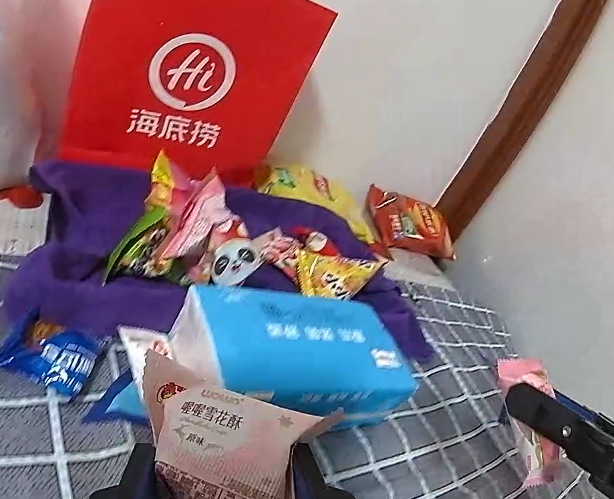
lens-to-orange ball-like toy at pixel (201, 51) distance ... no orange ball-like toy visible
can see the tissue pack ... yes
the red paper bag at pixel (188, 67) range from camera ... 37.0cm
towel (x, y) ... (75, 261)
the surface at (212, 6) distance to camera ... 33.8cm
